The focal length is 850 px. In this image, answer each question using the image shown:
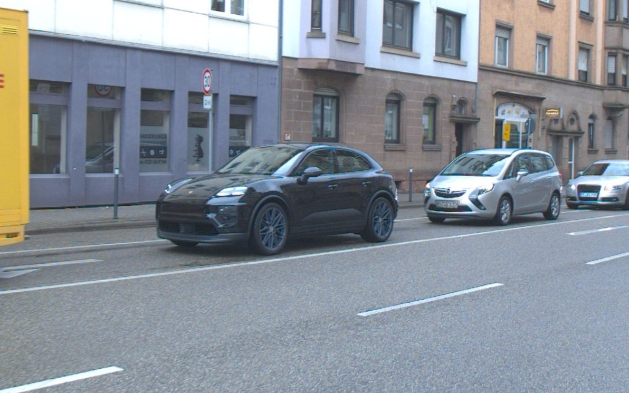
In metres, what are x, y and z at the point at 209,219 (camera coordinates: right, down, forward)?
(-1.50, 0.31, 12.08)

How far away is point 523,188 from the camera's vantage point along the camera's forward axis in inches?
767

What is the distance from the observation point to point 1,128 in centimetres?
894

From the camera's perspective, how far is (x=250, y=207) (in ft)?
39.9

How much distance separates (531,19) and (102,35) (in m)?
24.1

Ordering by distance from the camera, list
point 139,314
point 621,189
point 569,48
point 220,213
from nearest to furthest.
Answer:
point 139,314
point 220,213
point 621,189
point 569,48

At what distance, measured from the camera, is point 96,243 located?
14036 millimetres

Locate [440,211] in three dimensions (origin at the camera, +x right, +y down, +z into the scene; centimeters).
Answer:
(275, 30, 1881)

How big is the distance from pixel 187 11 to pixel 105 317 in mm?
15224

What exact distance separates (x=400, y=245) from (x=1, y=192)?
23.6 ft

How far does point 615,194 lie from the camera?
992 inches

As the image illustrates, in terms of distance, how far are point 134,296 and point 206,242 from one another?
341cm

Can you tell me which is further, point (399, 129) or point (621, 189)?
point (399, 129)

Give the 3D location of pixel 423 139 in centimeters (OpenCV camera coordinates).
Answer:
(454, -228, 3553)

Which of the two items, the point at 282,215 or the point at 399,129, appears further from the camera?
the point at 399,129

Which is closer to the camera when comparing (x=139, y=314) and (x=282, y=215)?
(x=139, y=314)

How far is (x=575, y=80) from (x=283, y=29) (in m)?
22.3

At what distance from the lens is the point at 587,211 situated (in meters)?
23.6

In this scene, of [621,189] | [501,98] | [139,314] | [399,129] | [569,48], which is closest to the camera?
[139,314]

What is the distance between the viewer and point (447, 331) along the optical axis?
7772mm

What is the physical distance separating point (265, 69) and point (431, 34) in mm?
9378

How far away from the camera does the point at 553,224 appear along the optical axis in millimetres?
18970

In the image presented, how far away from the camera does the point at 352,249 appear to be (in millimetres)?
13376
